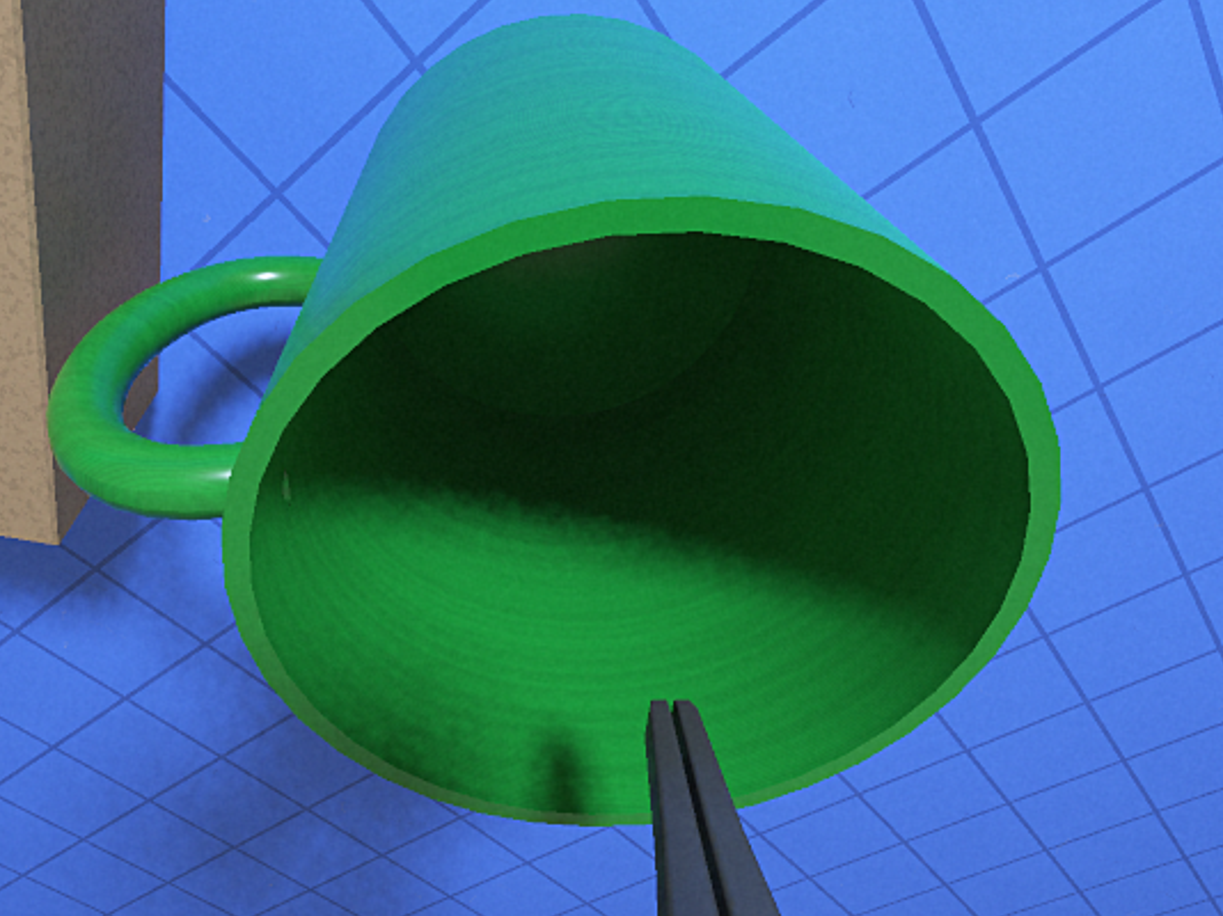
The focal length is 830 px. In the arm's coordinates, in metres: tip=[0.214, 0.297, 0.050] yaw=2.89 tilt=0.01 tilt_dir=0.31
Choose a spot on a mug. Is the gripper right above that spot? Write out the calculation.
Mug: at (598, 443)
Where the gripper would land: (576, 279)
Gap right in the picture ≈ 0.007 m
Gap up in the picture ≈ -0.035 m
Picture right, in the arm's axes = (cos(yaw), sin(yaw)) = (cos(2.89), sin(2.89)) = (-0.969, 0.249)
Picture up, in the arm's axes = (-sin(yaw), cos(yaw)) = (-0.249, -0.969)
Move = gap right * picture right + gap up * picture up = 0.007 * (-0.969, 0.249) + (-0.035) * (-0.249, -0.969) = (0.002, 0.036) m
Goal = tip + move = (0.214, 0.297) + (0.002, 0.036) = (0.216, 0.333) m
Length of the move = sqrt(0.002^2 + 0.036^2) = 0.036 m
Lined up (within 0.02 m)? 0.036 >= 0.02, so no
